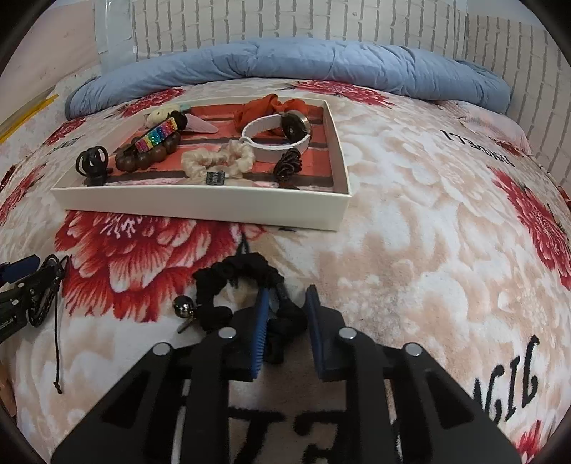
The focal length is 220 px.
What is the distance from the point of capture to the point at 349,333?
0.074 metres

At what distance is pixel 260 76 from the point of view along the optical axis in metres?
0.570

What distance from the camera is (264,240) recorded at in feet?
0.508

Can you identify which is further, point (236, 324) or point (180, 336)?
point (180, 336)

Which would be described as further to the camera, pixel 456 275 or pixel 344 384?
pixel 456 275

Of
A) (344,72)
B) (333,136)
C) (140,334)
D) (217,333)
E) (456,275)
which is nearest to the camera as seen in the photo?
(217,333)

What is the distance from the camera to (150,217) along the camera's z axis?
16.6cm

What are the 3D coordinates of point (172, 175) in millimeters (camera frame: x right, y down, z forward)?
(-117, -61, 200)

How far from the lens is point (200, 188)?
0.136 meters

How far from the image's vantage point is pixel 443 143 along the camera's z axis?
28.9 cm

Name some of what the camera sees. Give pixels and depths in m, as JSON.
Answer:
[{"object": "black scrunchie", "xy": [242, 289], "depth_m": 0.128}]

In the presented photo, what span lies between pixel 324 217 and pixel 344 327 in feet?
0.279

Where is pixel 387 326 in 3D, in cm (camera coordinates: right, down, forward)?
(5.7, 5.2, 10.7)

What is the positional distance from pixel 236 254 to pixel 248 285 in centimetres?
2.7

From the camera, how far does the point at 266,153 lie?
201 mm

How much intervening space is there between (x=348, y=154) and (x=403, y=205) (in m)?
0.093

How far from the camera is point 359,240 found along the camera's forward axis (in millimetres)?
152

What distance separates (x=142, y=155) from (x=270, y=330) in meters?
0.230
